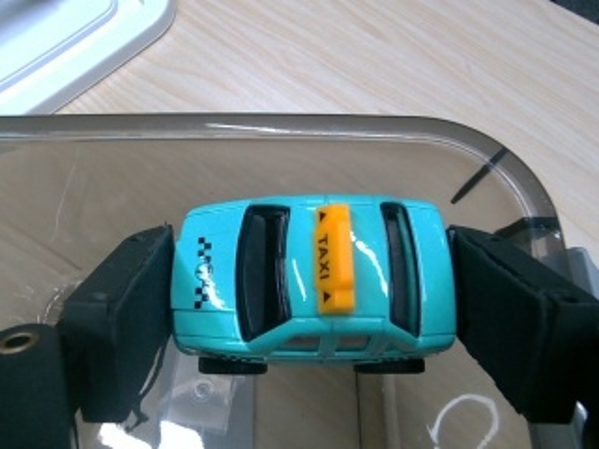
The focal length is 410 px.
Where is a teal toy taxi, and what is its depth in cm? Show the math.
Pixel: (309, 275)
Edge pixels: (171, 280), (453, 280)
Span in the image = 453 - 171 = 282 px
Real span: about 5.9 cm
Distance from the camera = focal length * real span / span in the image = 410 * 5.9 / 282 = 8.6 cm
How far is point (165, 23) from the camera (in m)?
0.313
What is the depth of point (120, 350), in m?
0.066
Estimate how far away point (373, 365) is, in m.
0.090
